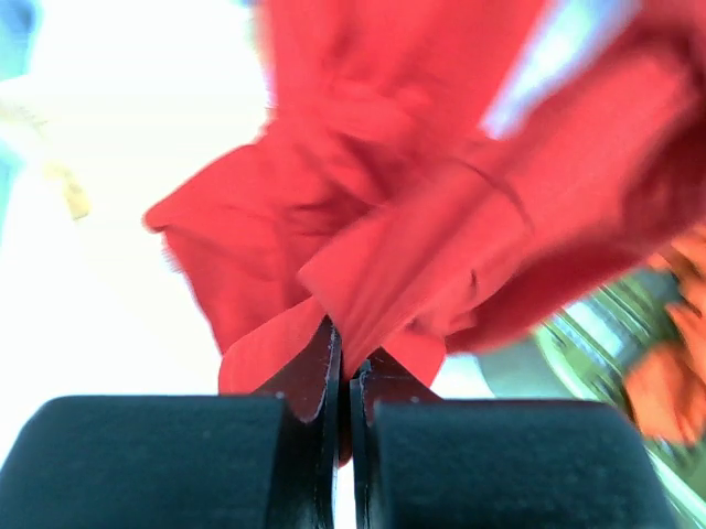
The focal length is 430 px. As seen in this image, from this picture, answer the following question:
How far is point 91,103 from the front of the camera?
1.508ft

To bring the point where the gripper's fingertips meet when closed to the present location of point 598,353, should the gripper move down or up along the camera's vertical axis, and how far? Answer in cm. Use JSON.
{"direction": "down", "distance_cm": 5.5}

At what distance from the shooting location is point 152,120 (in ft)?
1.516

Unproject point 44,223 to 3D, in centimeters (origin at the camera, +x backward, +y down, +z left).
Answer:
(-41.9, -4.5, 30.6)

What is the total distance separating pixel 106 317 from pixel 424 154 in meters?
0.314

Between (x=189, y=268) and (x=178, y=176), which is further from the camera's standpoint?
(x=178, y=176)

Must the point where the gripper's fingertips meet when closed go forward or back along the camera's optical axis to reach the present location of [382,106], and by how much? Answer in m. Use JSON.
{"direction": "forward", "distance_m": 0.172}

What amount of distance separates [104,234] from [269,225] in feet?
0.573

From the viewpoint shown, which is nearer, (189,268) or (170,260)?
(189,268)

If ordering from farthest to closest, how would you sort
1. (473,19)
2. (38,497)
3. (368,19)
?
(368,19), (473,19), (38,497)

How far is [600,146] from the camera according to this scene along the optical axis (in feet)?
0.384

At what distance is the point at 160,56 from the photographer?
17.93 inches

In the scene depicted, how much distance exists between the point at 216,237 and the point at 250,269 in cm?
4.0

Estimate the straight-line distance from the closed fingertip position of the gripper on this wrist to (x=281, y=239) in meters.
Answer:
0.234

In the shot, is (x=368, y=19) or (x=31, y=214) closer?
(x=368, y=19)

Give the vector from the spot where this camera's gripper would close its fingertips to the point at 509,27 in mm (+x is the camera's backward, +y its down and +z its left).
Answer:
(-119, -172, -99)

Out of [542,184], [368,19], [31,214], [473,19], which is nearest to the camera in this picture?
[542,184]

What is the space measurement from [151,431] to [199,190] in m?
0.356

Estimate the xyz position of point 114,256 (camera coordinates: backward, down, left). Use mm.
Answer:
(-404, -12, 228)

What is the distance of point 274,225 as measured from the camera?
0.368 meters

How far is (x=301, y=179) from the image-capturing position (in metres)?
0.337

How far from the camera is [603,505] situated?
2.9cm

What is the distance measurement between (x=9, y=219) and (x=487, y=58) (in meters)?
0.463

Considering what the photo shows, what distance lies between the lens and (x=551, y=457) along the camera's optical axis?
0.031 meters

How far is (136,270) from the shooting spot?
1.314 ft

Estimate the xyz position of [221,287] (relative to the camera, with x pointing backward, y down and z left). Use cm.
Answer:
(-37.0, 1.6, 11.5)

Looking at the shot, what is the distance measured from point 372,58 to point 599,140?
25.4 cm
